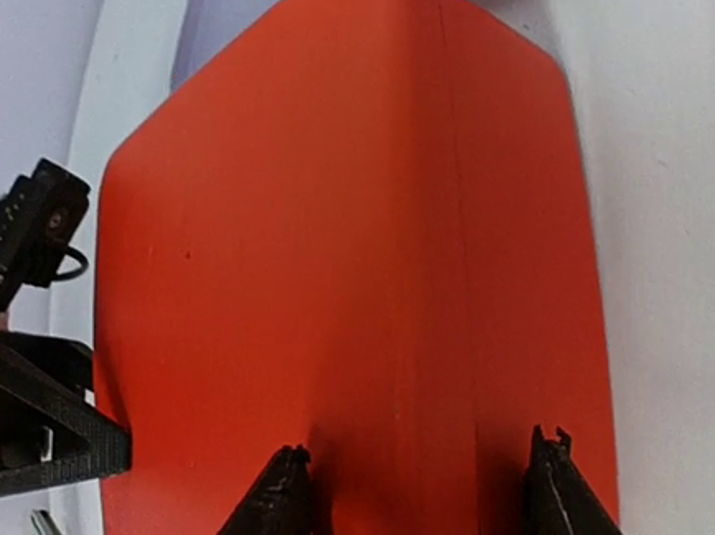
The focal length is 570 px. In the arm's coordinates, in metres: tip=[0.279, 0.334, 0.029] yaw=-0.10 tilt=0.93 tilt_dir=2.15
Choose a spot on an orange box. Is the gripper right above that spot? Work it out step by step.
Orange box: pixel (348, 269)
Where the gripper would land: (414, 475)
Gap right in the picture ≈ -0.004 m
Gap up in the picture ≈ 0.038 m
Picture right, in the arm's axes = (cos(yaw), sin(yaw)) = (cos(-0.10), sin(-0.10)) = (0.995, -0.100)
Picture up, in the arm's axes = (-sin(yaw), cos(yaw)) = (0.100, 0.995)
Move = gap right · picture right + gap up · picture up = -0.004 · (0.995, -0.100) + 0.038 · (0.100, 0.995) = (0.000, 0.038) m
Goal = tip + move = (0.279, 0.334) + (0.000, 0.038) = (0.279, 0.372) m
Length of the move = √(0.000² + 0.038²) = 0.038 m
Lined up (within 0.02 m)? 0.038 ≥ 0.02, so no
